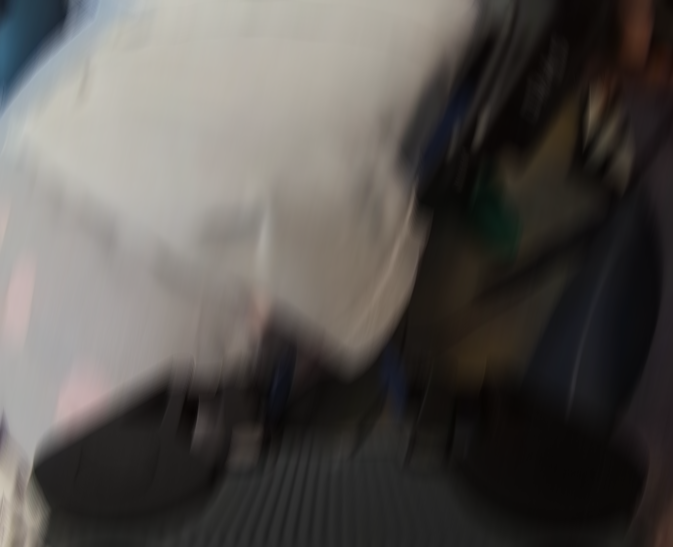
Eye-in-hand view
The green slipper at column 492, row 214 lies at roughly 22 inches from the camera.
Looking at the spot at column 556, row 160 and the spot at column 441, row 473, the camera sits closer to the spot at column 441, row 473.
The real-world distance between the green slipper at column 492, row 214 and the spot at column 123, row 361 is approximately 25 inches.
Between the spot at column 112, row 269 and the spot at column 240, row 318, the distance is 3 inches.
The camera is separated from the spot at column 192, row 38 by 8 inches.
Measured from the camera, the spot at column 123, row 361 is 5 inches away.
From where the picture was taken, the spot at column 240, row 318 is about 6 inches away.
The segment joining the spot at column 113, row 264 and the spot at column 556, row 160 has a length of 35 inches.
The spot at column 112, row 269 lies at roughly 6 inches from the camera.
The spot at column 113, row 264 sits 6 inches from the camera.
